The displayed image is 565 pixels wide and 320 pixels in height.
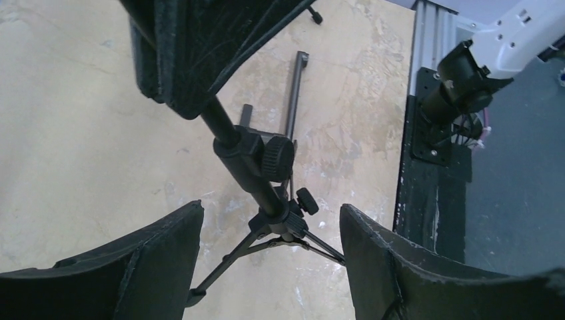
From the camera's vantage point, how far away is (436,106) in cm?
47.1

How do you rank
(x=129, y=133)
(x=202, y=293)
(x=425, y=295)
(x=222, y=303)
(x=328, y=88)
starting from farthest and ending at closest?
(x=328, y=88) → (x=129, y=133) → (x=222, y=303) → (x=202, y=293) → (x=425, y=295)

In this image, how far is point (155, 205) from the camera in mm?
387

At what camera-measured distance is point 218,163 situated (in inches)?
16.66

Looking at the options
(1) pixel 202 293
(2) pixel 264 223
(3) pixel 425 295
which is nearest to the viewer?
(3) pixel 425 295

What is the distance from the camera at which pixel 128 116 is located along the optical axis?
1.400 ft

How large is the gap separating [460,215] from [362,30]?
1.293 feet

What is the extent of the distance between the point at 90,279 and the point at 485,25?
830 mm

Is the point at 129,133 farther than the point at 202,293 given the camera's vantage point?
Yes

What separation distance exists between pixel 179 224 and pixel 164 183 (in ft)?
1.029

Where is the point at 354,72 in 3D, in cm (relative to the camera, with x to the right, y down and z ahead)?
(12.5, -16.8, 53.4)

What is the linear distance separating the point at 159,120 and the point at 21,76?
0.693ft

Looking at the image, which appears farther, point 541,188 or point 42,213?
point 541,188

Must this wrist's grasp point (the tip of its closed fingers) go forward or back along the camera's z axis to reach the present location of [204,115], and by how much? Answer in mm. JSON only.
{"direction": "back", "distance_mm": 32}

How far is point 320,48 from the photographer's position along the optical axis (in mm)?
542

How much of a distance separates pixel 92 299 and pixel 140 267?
2.0 cm

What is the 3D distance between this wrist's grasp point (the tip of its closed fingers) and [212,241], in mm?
264

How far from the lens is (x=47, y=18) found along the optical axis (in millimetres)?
465

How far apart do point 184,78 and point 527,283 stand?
93 millimetres

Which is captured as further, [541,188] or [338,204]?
[541,188]

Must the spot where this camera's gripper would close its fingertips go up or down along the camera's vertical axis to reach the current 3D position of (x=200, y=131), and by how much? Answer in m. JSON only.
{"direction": "up", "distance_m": 0.072}

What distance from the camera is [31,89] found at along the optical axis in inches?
16.41

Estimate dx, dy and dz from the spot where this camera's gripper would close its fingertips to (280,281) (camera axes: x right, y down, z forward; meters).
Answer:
(-0.001, 0.133, 0.230)

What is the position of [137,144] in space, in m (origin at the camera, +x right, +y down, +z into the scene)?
(-0.217, -0.026, 0.413)

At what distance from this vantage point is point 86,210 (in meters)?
0.370

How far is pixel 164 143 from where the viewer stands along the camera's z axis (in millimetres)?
421

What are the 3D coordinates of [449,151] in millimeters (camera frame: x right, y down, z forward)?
(280, -20, 490)
